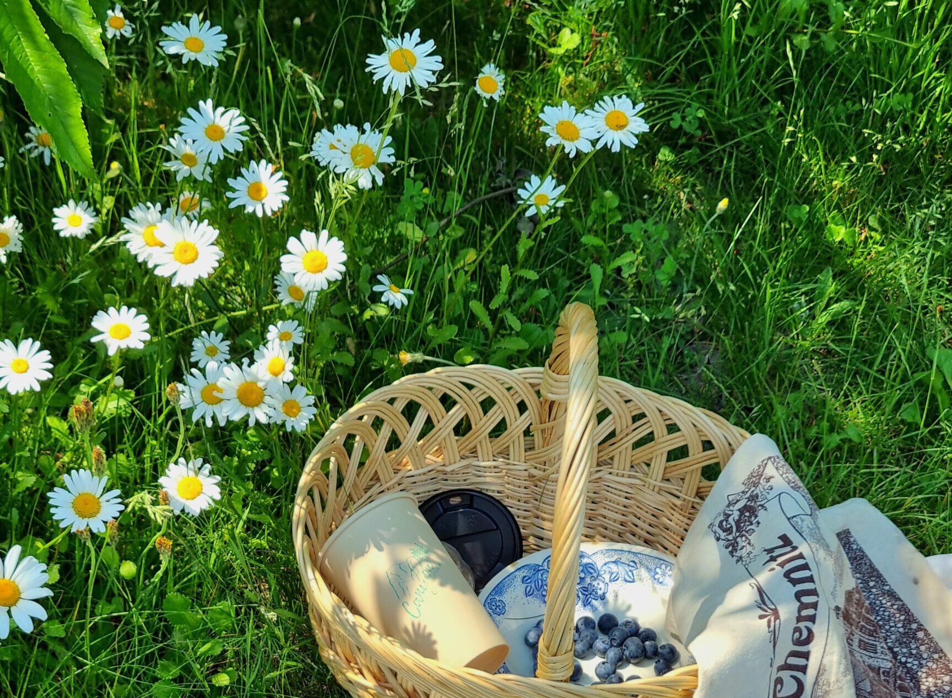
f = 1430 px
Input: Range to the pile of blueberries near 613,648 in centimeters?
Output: 107.4
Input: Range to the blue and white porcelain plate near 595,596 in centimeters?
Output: 113.7
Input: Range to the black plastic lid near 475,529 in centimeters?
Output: 114.7
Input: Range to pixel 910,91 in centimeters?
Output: 137.8
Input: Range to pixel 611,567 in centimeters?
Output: 114.3
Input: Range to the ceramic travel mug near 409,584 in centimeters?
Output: 101.1
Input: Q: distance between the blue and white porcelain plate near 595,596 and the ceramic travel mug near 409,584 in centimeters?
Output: 19.2
